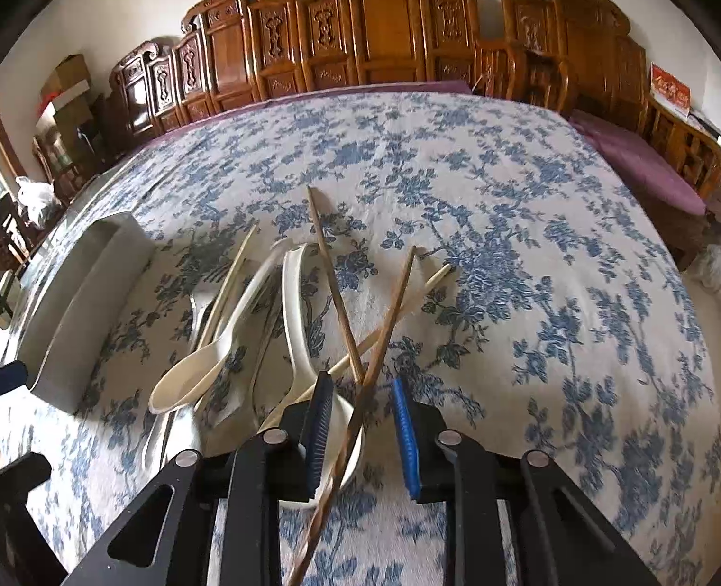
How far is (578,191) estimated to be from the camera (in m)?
0.232

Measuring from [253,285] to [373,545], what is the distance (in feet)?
0.546

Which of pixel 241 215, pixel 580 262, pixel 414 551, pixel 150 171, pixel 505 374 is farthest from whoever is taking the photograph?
pixel 150 171

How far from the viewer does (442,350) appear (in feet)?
0.506

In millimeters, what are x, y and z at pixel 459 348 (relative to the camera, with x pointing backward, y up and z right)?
(-153, -30, 55)

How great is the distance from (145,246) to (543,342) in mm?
351

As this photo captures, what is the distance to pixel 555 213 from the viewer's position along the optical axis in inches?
8.35

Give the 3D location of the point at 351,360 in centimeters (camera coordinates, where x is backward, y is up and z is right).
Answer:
(-15.4, -3.6, -0.5)

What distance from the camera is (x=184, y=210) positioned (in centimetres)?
29.4

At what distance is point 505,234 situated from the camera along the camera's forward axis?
0.202m

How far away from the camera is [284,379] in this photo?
0.509 ft

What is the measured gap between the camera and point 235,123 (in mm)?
491

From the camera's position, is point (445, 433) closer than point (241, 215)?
Yes

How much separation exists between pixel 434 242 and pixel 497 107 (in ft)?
1.277

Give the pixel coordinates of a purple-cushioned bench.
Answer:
(648, 166)

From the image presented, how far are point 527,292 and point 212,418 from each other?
0.693 ft

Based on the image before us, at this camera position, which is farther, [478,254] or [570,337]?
[478,254]

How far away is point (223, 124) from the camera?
51.1 centimetres
